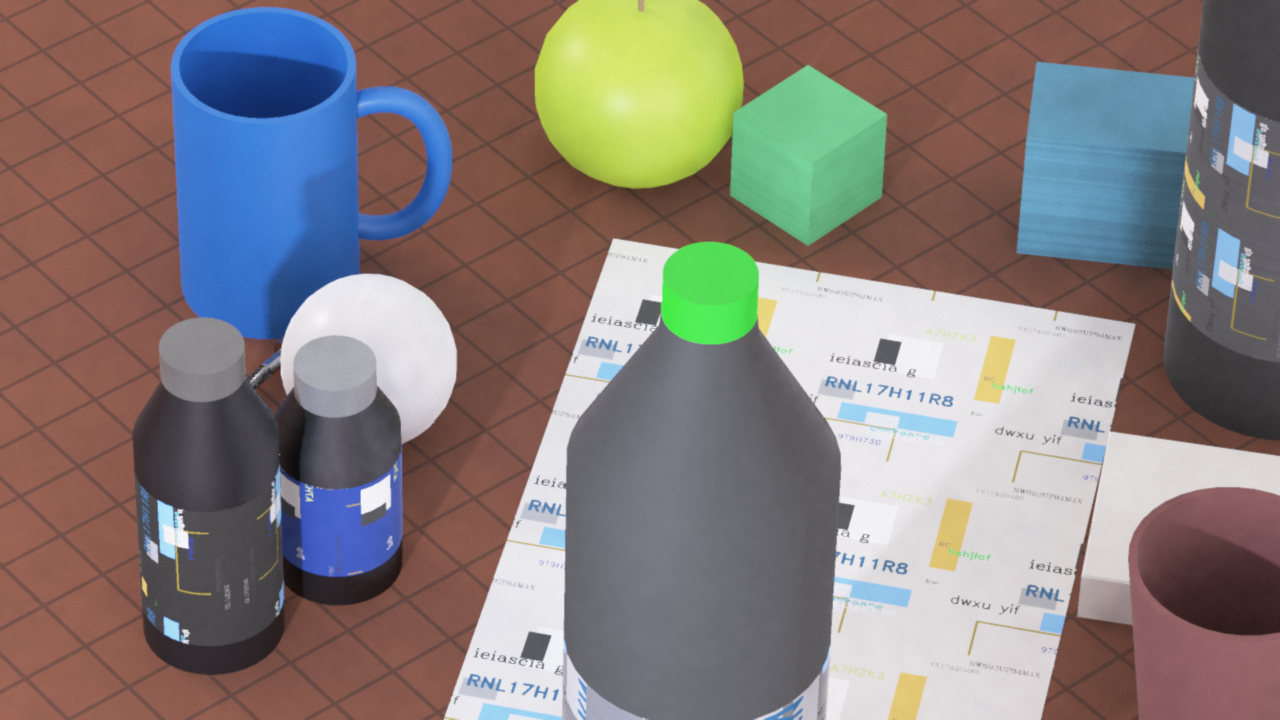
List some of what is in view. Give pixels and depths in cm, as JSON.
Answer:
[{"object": "bottle", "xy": [701, 519], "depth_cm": 172.3}, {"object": "mug", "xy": [279, 164], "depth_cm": 208.5}]

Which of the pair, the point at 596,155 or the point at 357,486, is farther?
the point at 596,155

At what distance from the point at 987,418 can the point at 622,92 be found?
19.5 centimetres

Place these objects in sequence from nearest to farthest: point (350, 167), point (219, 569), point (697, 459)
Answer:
point (697, 459) → point (219, 569) → point (350, 167)

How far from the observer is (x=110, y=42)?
7.472 feet

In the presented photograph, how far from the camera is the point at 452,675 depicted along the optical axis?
201.0 cm

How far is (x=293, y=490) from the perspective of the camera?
2003 mm

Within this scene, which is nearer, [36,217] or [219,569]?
[219,569]

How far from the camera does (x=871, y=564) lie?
2.057m

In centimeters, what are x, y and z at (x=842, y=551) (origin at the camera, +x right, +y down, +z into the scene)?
(7.6, 7.2, 206.2)

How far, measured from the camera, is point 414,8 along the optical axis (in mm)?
2298

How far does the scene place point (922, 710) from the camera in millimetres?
2001

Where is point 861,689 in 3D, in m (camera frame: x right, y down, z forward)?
(0.081, 0.120, 2.008)

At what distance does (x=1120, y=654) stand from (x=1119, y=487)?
7.0cm

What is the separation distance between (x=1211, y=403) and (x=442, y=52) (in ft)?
1.218

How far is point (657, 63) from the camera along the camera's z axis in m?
2.163

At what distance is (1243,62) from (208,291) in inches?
16.43

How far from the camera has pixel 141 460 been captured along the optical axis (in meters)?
1.952
